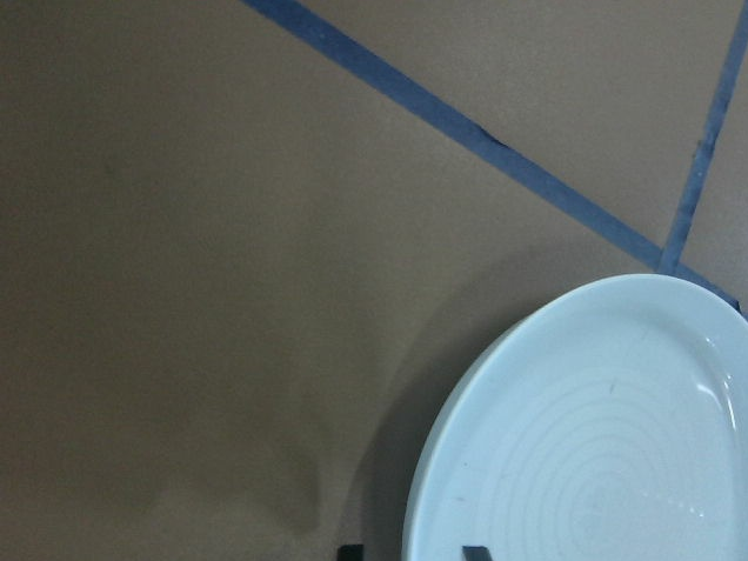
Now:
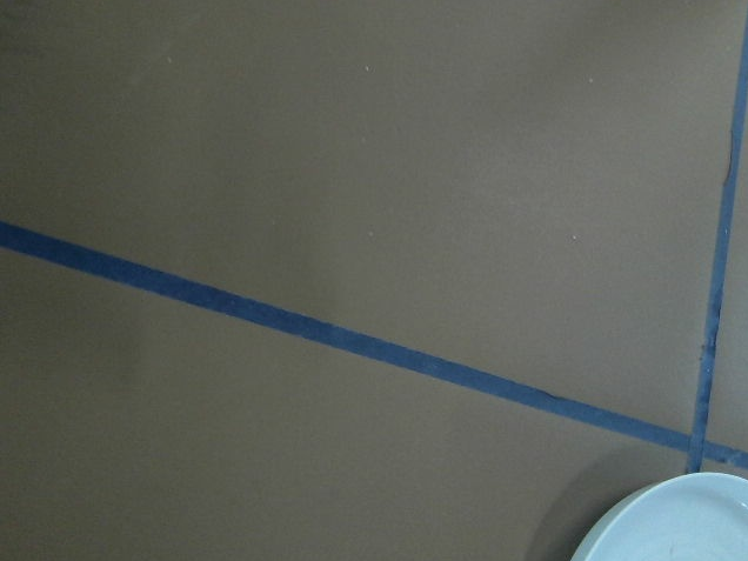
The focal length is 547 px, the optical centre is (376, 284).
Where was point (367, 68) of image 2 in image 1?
out of view
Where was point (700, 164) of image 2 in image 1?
out of view
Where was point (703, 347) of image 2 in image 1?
[700, 143]
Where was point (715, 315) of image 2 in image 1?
[721, 108]
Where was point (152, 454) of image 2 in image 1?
out of view
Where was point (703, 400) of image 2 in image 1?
[687, 210]
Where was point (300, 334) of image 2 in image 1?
out of view
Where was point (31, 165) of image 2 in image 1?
out of view
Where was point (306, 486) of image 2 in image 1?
[68, 144]
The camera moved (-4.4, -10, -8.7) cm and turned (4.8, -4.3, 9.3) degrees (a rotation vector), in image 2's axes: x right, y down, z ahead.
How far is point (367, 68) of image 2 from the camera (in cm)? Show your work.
In image 1: out of view, so can't triangulate
Depth ≈ 27.2 cm
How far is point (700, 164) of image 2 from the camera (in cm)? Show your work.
In image 1: out of view, so can't triangulate
Depth ≈ 33.0 cm
